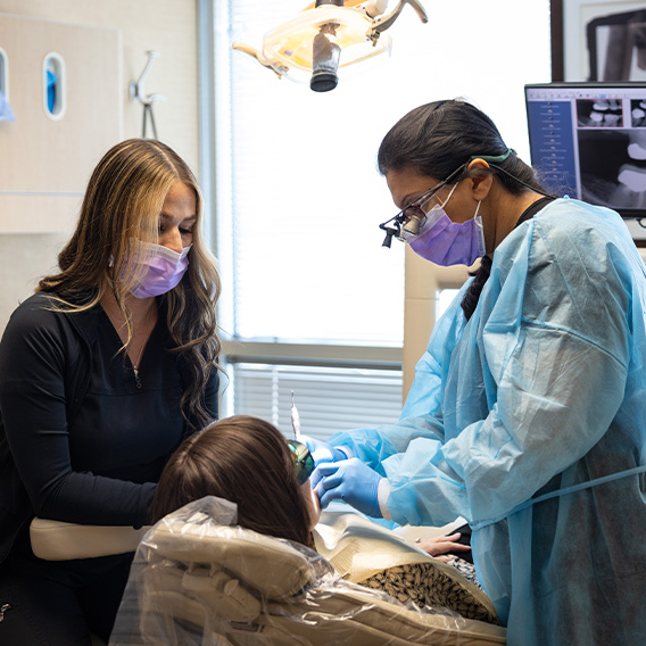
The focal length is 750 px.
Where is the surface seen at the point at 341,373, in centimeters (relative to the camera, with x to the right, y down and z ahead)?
(8, 22, 318)

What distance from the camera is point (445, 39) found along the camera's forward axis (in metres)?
2.85

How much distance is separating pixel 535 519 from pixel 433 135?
2.08 feet

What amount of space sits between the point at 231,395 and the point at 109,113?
1366 millimetres

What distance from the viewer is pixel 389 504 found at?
1.14 metres

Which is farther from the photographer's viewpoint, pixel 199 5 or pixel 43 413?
pixel 199 5

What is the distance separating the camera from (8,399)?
4.42 ft

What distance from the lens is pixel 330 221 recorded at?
10.2 feet

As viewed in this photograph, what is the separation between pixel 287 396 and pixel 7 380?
2.03m

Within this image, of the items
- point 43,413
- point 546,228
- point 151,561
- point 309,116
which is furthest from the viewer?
point 309,116

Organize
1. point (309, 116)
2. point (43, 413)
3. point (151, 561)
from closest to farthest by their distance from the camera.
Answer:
point (151, 561), point (43, 413), point (309, 116)

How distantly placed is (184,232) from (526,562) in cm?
92

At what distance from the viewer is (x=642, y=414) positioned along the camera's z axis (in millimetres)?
1064

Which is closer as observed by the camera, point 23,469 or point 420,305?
point 23,469

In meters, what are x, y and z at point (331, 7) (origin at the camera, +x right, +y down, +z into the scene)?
(0.01, -0.55, 1.31)

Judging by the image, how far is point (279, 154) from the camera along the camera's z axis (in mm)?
3177

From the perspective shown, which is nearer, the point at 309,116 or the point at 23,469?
the point at 23,469

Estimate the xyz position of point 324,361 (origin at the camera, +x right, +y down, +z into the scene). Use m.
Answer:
(0.01, 0.16, 3.19)

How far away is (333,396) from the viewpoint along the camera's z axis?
3.20 metres

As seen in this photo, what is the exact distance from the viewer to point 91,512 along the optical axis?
4.39ft

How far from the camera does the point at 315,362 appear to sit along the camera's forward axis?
3.20 m

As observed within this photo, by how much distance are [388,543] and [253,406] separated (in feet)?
7.43

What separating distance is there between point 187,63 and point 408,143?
2.26m
